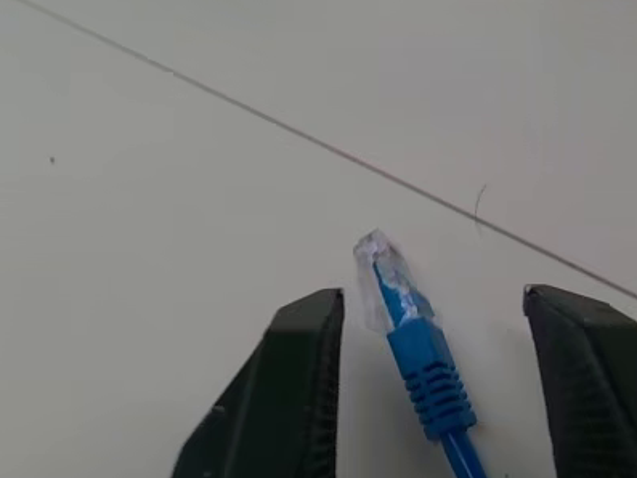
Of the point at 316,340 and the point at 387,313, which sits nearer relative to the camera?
the point at 316,340

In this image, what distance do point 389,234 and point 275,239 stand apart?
26 millimetres

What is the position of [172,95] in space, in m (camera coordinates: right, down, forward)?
(-0.039, -0.038, 0.174)

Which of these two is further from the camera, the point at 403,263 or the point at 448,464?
the point at 403,263

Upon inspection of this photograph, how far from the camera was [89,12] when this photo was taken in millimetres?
195

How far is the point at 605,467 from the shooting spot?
0.216ft

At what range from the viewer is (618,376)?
0.07m

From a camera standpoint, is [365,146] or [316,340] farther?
[365,146]

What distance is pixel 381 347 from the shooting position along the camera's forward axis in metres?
0.13

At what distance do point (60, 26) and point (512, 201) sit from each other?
138 mm

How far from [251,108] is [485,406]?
99 mm

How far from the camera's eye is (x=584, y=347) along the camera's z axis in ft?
0.23

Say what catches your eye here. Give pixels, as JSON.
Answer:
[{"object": "freed blue Ethernet cable", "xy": [421, 348]}]

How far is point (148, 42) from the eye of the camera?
187mm

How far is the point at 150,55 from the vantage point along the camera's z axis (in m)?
0.18

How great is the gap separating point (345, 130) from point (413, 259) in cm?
4.5

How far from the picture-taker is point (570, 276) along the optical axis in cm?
14.2

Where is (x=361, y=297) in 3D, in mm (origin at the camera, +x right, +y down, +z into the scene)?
(9, 13, 135)
